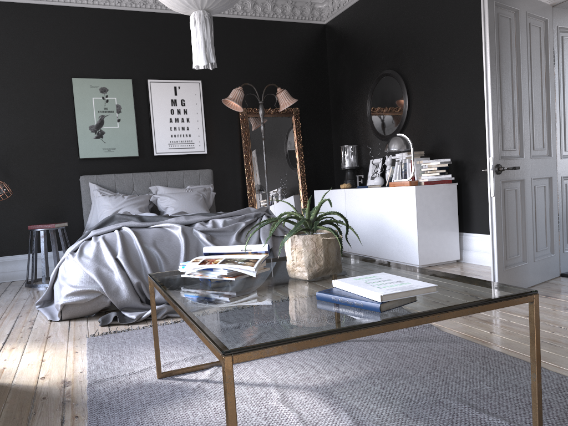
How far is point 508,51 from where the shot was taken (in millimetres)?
3841

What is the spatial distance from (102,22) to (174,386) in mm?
5763

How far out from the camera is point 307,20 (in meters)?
7.73

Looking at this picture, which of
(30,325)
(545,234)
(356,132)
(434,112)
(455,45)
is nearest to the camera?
(30,325)

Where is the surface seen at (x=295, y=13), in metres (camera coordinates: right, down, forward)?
(0.19, -3.27, 7.66)

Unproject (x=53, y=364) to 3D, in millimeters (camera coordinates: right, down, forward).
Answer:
(-1382, 850, 2948)

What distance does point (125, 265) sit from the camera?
405 centimetres

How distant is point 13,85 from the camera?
6.25 metres

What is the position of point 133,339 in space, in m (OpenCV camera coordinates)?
(-1.02, 0.79, 3.35)

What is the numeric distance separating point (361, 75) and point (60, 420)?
20.0ft

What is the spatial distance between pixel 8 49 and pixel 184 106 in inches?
89.9

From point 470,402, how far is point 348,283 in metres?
0.88

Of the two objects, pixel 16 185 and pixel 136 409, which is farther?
pixel 16 185

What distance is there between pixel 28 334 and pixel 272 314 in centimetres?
288

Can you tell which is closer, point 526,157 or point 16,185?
point 526,157

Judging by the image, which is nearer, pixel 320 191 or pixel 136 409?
pixel 136 409

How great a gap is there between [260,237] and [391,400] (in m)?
2.66

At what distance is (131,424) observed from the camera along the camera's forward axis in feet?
6.87

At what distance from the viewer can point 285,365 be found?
2652 millimetres

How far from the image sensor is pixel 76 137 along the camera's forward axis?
6556 mm

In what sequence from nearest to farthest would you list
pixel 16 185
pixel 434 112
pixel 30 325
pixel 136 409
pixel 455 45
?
pixel 136 409, pixel 30 325, pixel 455 45, pixel 434 112, pixel 16 185

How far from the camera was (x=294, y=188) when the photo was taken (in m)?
7.66

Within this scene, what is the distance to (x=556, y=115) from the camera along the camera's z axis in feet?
14.3
